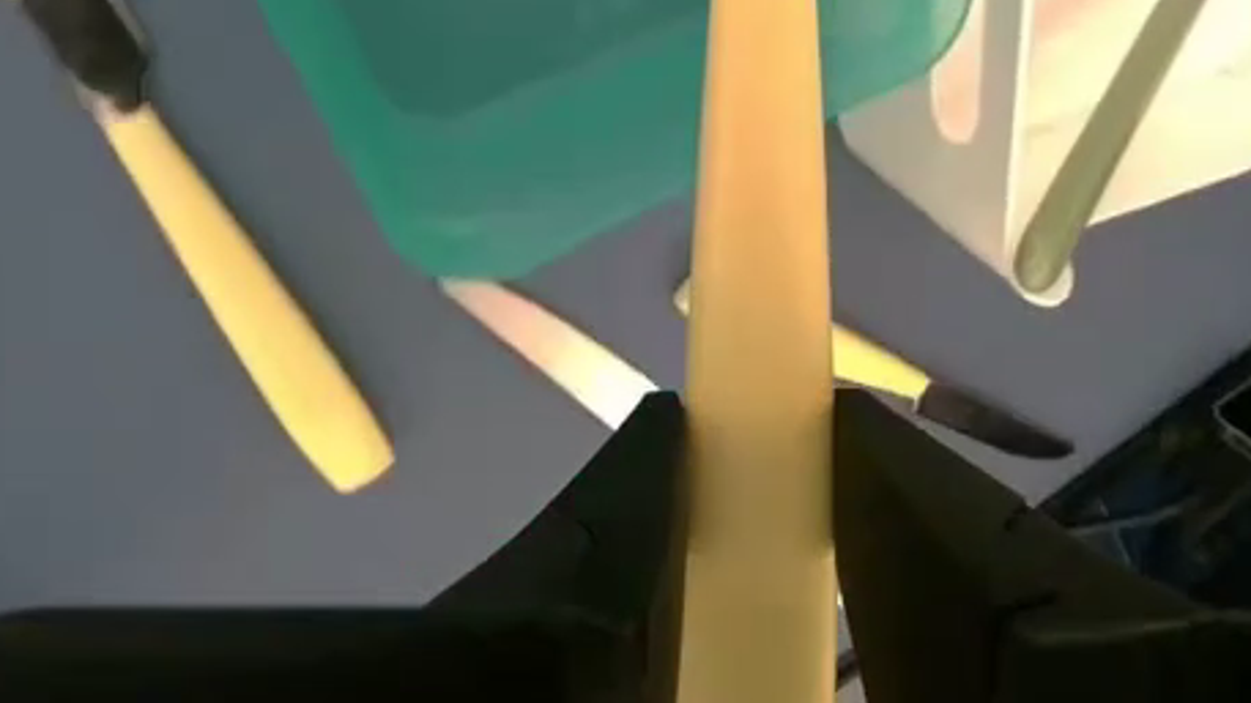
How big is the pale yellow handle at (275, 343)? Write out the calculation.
Actual size: about 11.3 cm
Edge pixels: (118, 115), (369, 480)
Size in pixels = sqrt((369 - 118)^2 + (480 - 115)^2) = 443 px
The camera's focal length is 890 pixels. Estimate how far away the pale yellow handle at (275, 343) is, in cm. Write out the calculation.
Distance = focal length * actual size / size in pixels = 890 * 11.3 / 443 = 22.7 cm
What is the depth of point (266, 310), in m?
0.219
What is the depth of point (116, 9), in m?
0.182
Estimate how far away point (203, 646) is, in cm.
3.5
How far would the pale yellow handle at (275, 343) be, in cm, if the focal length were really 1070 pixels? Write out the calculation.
Distance = focal length * actual size / size in pixels = 1070 * 11.3 / 443 = 27.3 cm
